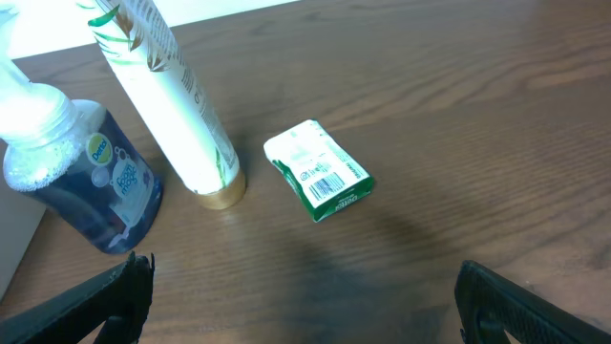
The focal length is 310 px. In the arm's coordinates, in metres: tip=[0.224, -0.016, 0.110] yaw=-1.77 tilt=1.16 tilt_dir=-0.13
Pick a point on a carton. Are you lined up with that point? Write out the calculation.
Carton: pixel (317, 171)
Where the gripper would land if lowered vertically: below the picture
Offset right in the picture ≈ -0.004 m
Offset up in the picture ≈ 0.125 m
Picture right, in the arm's axes = (cos(yaw), sin(yaw)) = (cos(-1.77), sin(-1.77)) = (-0.198, -0.980)
Picture up, in the arm's axes = (-sin(yaw), cos(yaw)) = (0.980, -0.198)
Move = offset right × picture right + offset up × picture up = -0.004 × (-0.198, -0.980) + 0.125 × (0.980, -0.198) = (0.123, -0.021) m
New position = tip + move = (0.224, -0.016) + (0.123, -0.021) = (0.347, -0.037) m
Distance to move = √(0.123² + (-0.021)²) = 0.125 m
Lined up (within 0.02 m)? 0.125 ≥ 0.02, so no
